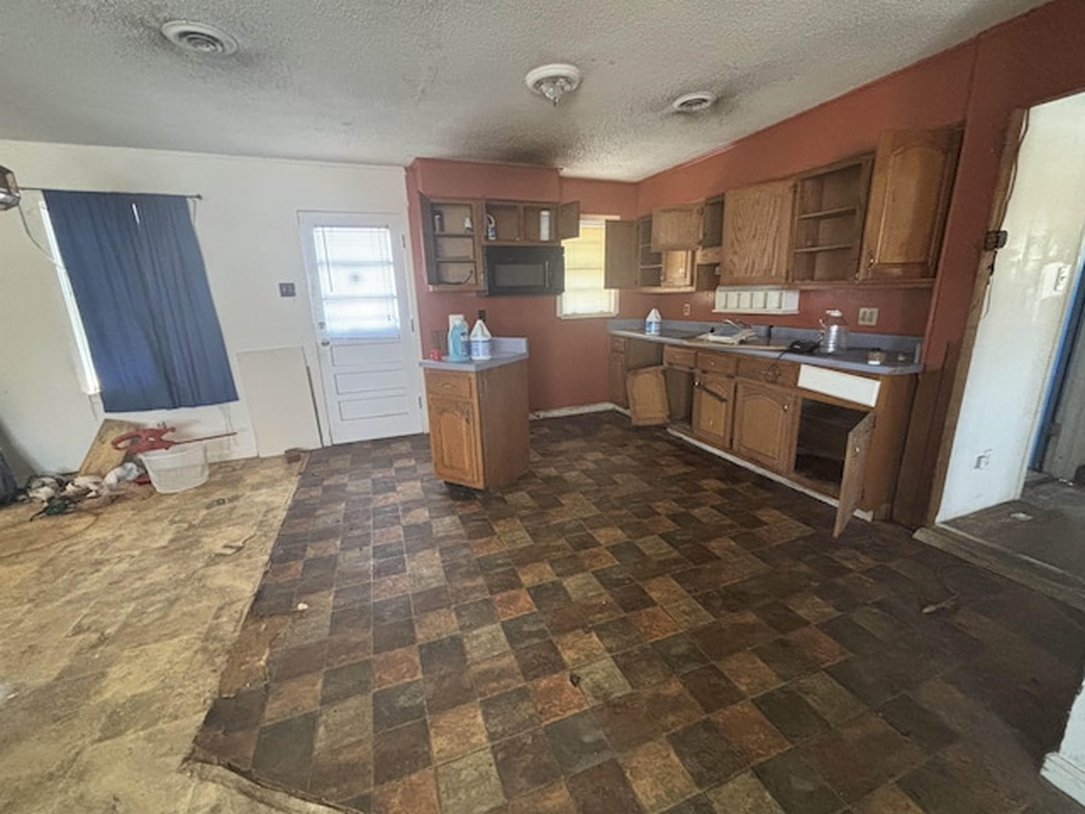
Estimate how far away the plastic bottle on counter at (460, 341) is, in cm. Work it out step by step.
Endpoints: (457, 314), (458, 362)
Real size ~ 34.8 cm
Size in pixels = sqrt((458 - 457)**2 + (362 - 314)**2) = 48 px
Focal length ~ 440 px
Distance = focal length * real size / size in pixels = 440 * 34.8 / 48 = 319.0 cm
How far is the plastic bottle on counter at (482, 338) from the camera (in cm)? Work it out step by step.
Endpoints: (481, 309), (481, 360)
Real size ~ 36.4 cm
Size in pixels = 360 - 309 = 51 px
Distance = focal length * real size / size in pixels = 440 * 36.4 / 51 = 314.0 cm
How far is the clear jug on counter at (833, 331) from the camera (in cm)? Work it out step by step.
Endpoints: (834, 309), (833, 353)
Real size ~ 31.1 cm
Size in pixels = sqrt((834 - 833)**2 + (353 - 309)**2) = 44 px
Distance = focal length * real size / size in pixels = 440 * 31.1 / 44 = 311.0 cm
